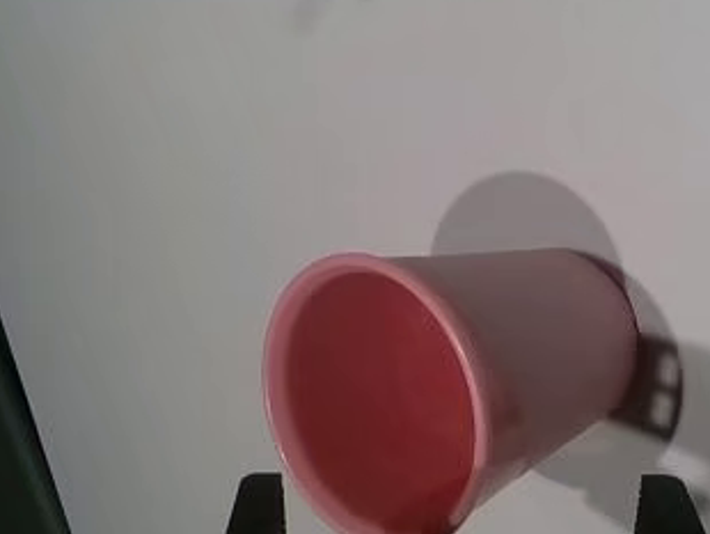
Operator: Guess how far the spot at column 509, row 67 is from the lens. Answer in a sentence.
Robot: Relative to the camera, the spot at column 509, row 67 sits at a depth of 25.8 centimeters.
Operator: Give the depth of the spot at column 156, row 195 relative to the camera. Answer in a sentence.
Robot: The spot at column 156, row 195 is at a depth of 39.1 centimeters.
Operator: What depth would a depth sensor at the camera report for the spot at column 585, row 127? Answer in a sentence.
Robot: The estimated depth of the spot at column 585, row 127 from the camera is 24.2 centimeters.
